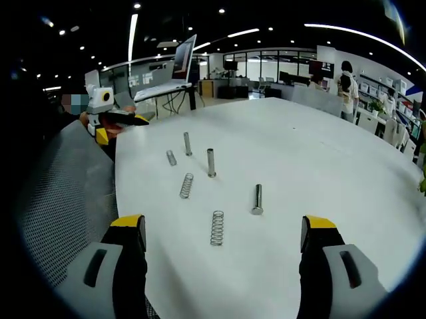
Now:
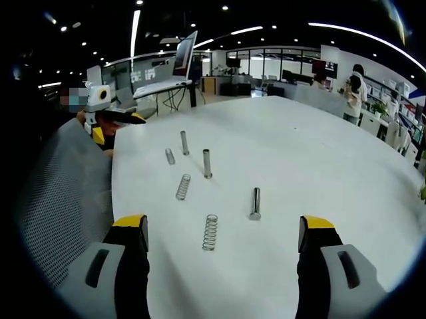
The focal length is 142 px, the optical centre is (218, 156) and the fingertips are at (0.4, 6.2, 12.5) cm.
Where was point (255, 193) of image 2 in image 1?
[257, 189]
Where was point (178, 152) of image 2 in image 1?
[180, 153]
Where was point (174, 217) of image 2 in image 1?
[178, 215]
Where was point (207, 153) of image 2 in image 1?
[211, 153]
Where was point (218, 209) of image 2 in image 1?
[223, 205]
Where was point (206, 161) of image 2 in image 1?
[210, 160]
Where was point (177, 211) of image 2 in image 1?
[179, 210]
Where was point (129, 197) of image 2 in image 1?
[133, 198]
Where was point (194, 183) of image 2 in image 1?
[197, 182]
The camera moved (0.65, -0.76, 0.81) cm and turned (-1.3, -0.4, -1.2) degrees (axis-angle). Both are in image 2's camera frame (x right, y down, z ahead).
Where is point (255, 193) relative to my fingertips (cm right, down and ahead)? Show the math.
Same point in image 1: (257, 189)
Lens distortion: small
Corrected for the turn = (257, 189) rotated by (1.3, 0.4, 1.2) degrees = (257, 186)
Disparity in y = 186 - 193 = -7 px, too small to triangulate
Depth by eye ≈ 22.7 cm
Right of the camera ≈ 6.1 cm
Down from the camera ≈ 6.1 cm
Offset = (right, down, depth) - fingertips = (6.1, 6.1, 22.7) - (0.4, 6.2, 12.5) = (5.7, -0.1, 10.2) cm
Between the fingers? no
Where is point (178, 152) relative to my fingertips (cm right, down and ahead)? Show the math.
Same point in image 1: (180, 153)
Lens distortion: small
Corrected for the turn = (180, 153) rotated by (1.3, 0.4, 1.2) degrees = (181, 149)
Disparity in x = 181 - 178 = 3 px, too small to triangulate
Depth by eye ≈ 34.9 cm
Right of the camera ≈ -10.3 cm
Down from the camera ≈ -1.1 cm
Offset = (right, down, depth) - fingertips = (-10.3, -1.1, 34.9) - (0.4, 6.2, 12.5) = (-10.7, -7.3, 22.4) cm
Between the fingers? no
